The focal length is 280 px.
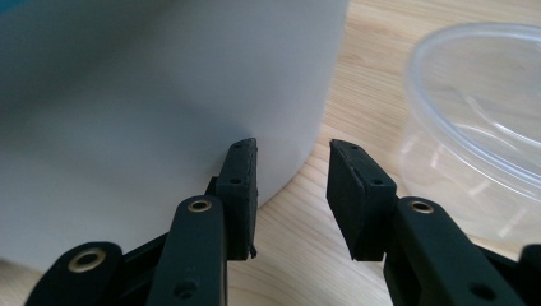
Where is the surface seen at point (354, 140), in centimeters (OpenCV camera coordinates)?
(5.9, -0.8, 19.3)

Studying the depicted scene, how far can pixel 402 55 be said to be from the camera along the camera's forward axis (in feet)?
0.840

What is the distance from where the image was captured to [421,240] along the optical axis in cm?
6.0

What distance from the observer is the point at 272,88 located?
11.5 centimetres

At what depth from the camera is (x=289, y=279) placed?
139 millimetres

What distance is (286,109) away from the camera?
0.370ft

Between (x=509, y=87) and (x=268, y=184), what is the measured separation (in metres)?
0.221

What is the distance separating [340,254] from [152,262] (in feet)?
0.351

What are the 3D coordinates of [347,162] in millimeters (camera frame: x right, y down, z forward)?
(24, 3, 87)

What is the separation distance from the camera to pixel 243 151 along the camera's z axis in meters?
0.092

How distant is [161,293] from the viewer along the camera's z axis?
0.047 m

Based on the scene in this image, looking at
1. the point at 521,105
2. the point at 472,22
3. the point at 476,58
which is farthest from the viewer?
the point at 472,22

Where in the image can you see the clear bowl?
[472,128]

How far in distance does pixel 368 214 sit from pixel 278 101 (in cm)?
5.5

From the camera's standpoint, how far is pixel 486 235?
0.492ft

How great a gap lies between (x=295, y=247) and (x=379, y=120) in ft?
0.378

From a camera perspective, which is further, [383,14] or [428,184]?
[383,14]

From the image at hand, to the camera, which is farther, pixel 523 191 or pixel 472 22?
pixel 472 22
